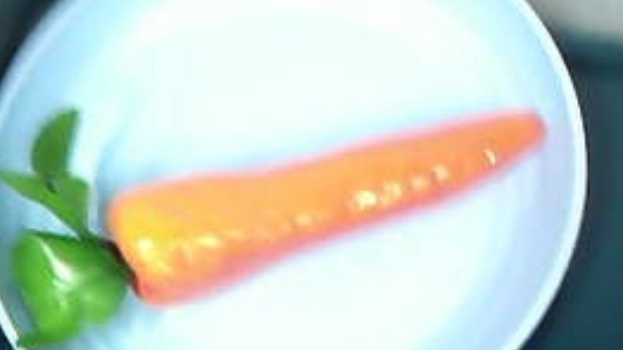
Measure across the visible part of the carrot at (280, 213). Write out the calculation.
Physical size ≈ 13.0 cm
Opposite edges: (122, 253), (521, 153)
Apparent size = √((521 - 122)² + (253 - 153)²) = 411 px
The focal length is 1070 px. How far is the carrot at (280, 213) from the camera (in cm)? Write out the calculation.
Distance = focal length × physical size / apparent size = 1070 × 13.0 / 411 = 33.8 cm
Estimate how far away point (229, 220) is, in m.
0.332
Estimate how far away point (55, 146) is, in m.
0.346
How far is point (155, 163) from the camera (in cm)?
38.2
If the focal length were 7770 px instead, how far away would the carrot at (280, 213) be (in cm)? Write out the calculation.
Distance = focal length × physical size / apparent size = 7770 × 13.0 / 411 = 245.8 cm
